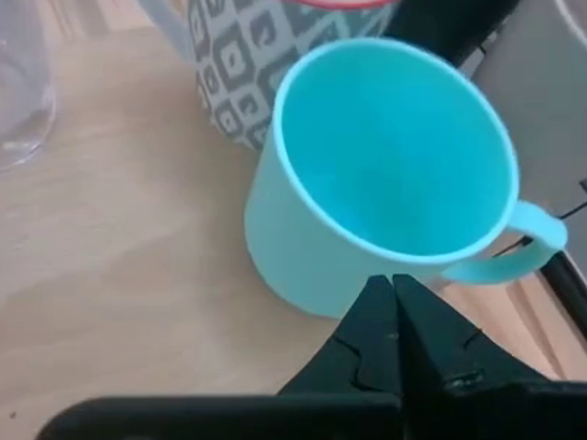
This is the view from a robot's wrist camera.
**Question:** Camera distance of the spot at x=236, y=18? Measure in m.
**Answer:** 0.165 m

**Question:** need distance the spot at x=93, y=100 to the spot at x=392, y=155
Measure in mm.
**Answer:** 146 mm

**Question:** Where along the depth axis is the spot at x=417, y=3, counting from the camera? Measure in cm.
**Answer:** 22.0 cm

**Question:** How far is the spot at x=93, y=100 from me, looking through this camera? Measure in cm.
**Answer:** 23.6 cm

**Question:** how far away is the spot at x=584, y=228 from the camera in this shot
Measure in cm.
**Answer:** 156.1 cm

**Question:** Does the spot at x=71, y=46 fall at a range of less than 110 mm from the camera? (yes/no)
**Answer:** no

